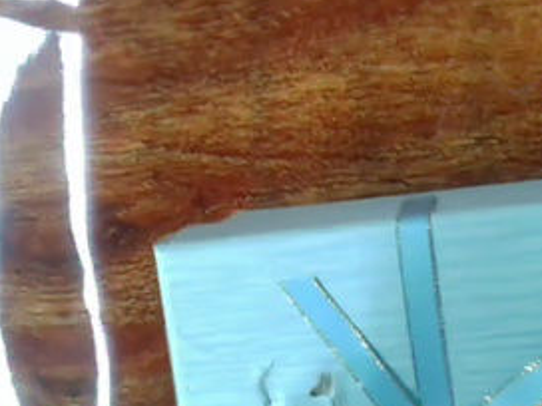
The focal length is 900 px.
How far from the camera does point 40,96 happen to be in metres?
0.35

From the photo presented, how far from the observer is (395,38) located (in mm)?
316

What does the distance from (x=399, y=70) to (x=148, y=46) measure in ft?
0.31

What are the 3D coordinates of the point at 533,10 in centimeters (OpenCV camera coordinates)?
(8.9, -6.6, 30.4)

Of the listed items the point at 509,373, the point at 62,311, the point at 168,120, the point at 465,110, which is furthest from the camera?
the point at 62,311

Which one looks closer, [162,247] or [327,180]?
[162,247]

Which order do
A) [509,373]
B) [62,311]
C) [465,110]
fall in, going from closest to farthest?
[509,373]
[465,110]
[62,311]

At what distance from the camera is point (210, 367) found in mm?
242

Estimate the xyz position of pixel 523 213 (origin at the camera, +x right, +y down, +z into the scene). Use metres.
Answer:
(0.066, 0.003, 0.232)

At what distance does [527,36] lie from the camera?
12.04 inches

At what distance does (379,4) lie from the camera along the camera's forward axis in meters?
0.32

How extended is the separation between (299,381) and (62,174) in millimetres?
157

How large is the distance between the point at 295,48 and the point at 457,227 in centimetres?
11.9

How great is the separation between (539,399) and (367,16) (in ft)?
0.49

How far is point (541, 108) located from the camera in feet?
1.01

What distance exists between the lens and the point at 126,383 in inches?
14.24

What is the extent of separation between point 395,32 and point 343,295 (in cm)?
11.9

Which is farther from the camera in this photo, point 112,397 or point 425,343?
point 112,397

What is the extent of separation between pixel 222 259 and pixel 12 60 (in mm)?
159

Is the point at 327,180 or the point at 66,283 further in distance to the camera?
the point at 66,283

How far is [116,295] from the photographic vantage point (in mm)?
357

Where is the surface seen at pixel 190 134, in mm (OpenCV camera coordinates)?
(-30, -26, 340)

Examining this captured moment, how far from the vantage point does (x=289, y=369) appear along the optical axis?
24.0cm
